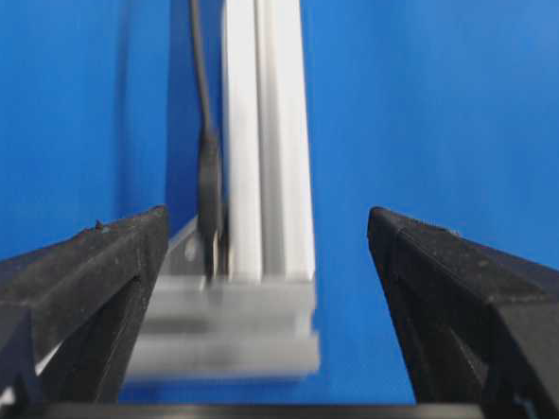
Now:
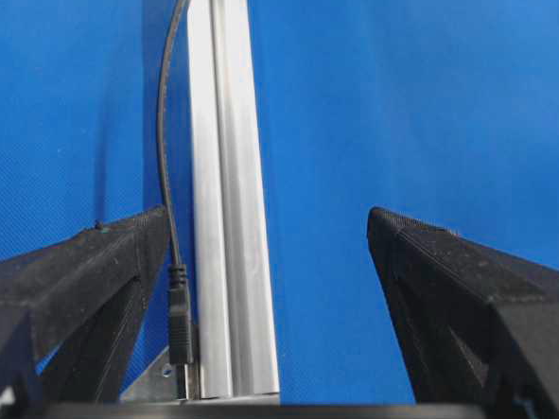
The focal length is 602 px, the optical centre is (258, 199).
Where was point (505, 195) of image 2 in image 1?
[552, 105]
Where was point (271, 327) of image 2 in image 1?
[307, 208]
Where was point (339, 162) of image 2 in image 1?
[378, 60]
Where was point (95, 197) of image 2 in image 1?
[116, 76]
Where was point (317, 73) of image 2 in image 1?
out of view
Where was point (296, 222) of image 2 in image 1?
[331, 117]
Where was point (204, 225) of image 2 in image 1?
[236, 104]
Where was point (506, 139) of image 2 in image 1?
[554, 50]
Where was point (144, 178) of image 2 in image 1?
[170, 61]
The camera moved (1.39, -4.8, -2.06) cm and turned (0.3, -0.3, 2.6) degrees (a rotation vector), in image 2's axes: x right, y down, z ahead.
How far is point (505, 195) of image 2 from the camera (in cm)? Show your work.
In image 1: (552, 105)
Lens distortion: small
With the camera's turn undone = (552, 105) rotated by (-0.3, 0.3, -2.6) degrees = (551, 95)
Shift in y = 95 - 195 = -100 px
Pixels from centre = 95 - 199 = -104 px
Depth = (focal length × move down - pixels from centre × move ahead) / shift = (602 × (-4.8) - (-104) × (-2.06)) / (-100) = (-2889.6 - 214.24) / (-100) = -3103.84 / (-100) = 31.0 cm
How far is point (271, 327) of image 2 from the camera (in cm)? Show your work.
In image 1: (307, 208)
Lens distortion: small
With the camera's turn undone = (307, 208) rotated by (-0.3, 0.3, -2.6) degrees = (311, 209)
Shift in y = 209 - 327 = -118 px
Pixels from centre = 209 - 199 = 10 px
Depth = (focal length × move down - pixels from centre × move ahead) / shift = (602 × (-4.8) - 10 × (-2.06)) / (-118) = (-2889.6 - (-20.6)) / (-118) = -2869 / (-118) = 24.3 cm
